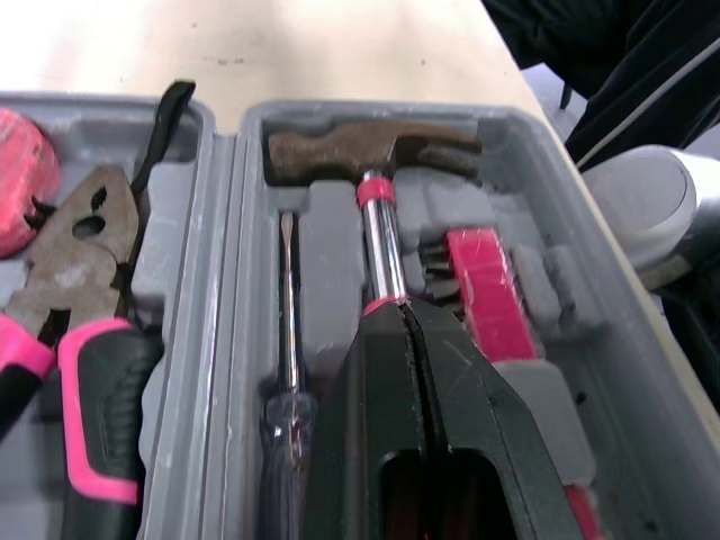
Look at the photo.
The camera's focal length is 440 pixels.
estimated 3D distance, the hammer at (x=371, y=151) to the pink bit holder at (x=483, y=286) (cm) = 6.2
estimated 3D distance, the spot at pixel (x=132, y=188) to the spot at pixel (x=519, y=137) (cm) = 14.4
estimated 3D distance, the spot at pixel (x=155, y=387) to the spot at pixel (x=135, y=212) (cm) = 5.9
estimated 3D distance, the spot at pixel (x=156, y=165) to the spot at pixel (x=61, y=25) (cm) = 13.5
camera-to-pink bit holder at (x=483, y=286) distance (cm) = 13.6
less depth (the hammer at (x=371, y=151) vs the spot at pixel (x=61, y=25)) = hammer at (x=371, y=151)
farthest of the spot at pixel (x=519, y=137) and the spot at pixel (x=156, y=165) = spot at pixel (x=519, y=137)
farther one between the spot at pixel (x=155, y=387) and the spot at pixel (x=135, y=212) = spot at pixel (x=135, y=212)
